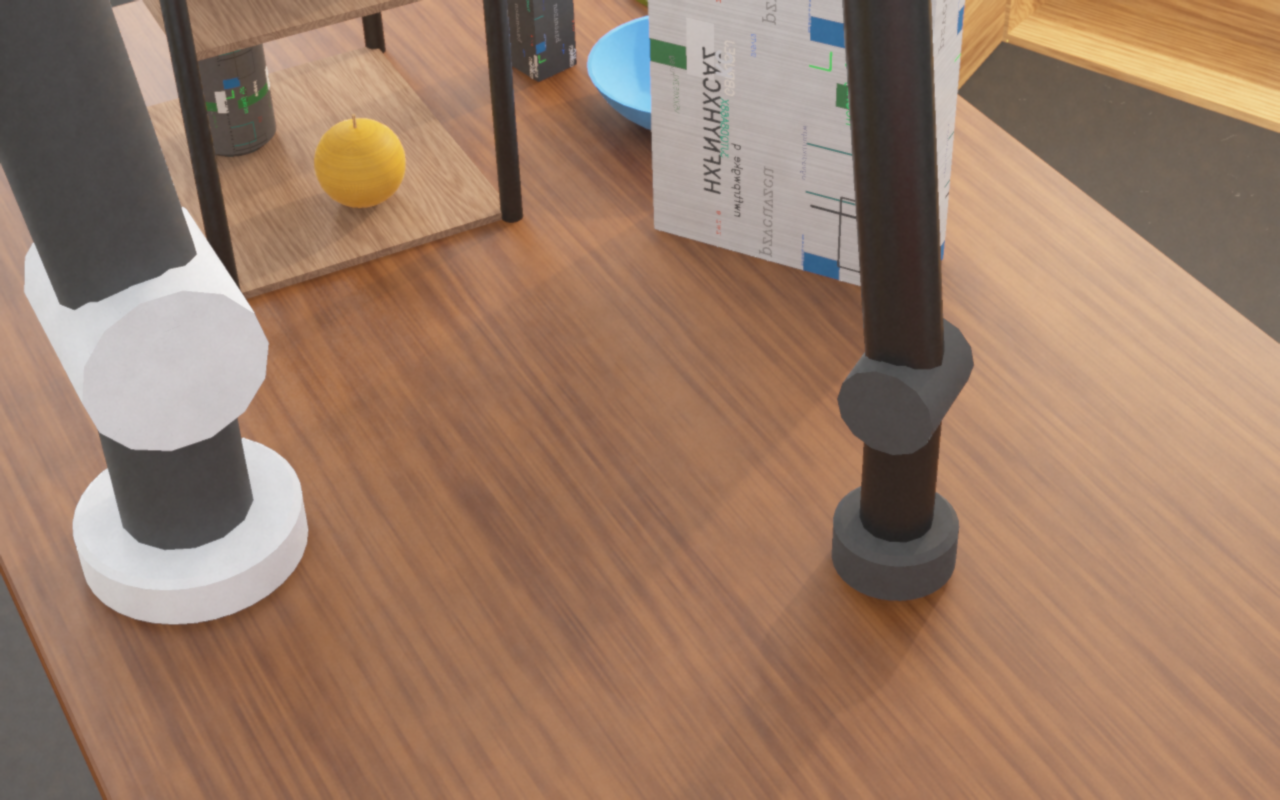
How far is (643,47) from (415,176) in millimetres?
219

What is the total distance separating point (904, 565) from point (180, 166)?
661mm

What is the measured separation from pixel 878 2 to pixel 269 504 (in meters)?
0.471

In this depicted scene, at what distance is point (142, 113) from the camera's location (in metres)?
1.022

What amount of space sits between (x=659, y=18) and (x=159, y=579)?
0.483 metres

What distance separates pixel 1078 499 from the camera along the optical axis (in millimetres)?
1236

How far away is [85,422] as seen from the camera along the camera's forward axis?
131.4 centimetres

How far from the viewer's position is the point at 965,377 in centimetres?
111.4

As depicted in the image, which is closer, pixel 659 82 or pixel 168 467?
pixel 168 467

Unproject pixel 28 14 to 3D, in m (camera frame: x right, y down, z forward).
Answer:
(-0.277, -0.174, 0.944)

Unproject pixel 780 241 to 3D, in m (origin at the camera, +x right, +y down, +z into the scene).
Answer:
(0.095, -0.107, 1.410)

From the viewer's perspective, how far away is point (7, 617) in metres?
2.304

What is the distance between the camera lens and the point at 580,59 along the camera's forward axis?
1635 millimetres

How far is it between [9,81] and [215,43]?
1.103 feet

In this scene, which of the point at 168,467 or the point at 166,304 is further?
the point at 168,467

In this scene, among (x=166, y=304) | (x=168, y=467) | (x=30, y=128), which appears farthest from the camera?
(x=168, y=467)

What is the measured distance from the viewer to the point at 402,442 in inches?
50.85

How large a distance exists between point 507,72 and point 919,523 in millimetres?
443

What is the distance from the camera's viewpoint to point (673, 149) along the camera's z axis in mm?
1406

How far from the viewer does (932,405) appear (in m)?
1.081

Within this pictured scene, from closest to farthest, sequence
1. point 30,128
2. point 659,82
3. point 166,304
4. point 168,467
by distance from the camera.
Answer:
1. point 30,128
2. point 166,304
3. point 168,467
4. point 659,82

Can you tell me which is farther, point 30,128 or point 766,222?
point 766,222

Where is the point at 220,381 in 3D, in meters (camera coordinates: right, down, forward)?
(-0.220, -0.010, 1.094)
